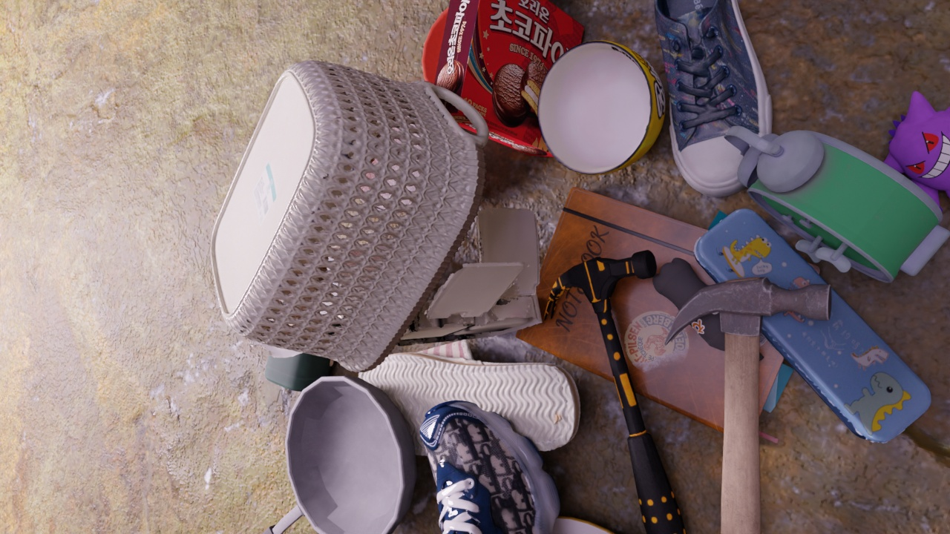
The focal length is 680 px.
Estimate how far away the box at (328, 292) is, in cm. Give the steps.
Edges: (232, 314), (403, 314)
True size across the view ≈ 17.9 cm
Size in pixels = 403 - 232 = 171 px
Depth = focal length * true size / size in pixels = 680 * 17.9 / 171 = 71.2 cm
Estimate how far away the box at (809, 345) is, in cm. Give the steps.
Edges: (713, 227), (907, 427)
True size across the view ≈ 22.1 cm
Size in pixels = sqrt((907 - 713)^2 + (427 - 227)^2) = 279 px
Depth = focal length * true size / size in pixels = 680 * 22.1 / 279 = 53.9 cm
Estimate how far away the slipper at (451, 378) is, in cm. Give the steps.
Edges: (358, 376), (580, 406)
True size across the view ≈ 22.5 cm
Size in pixels = sqrt((580 - 358)^2 + (406 - 376)^2) = 224 px
Depth = focal length * true size / size in pixels = 680 * 22.5 / 224 = 68.3 cm
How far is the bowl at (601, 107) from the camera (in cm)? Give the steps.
Edges: (601, 40), (601, 173)
True size across the view ≈ 12.3 cm
Size in pixels = 173 - 40 = 133 px
Depth = focal length * true size / size in pixels = 680 * 12.3 / 133 = 62.9 cm
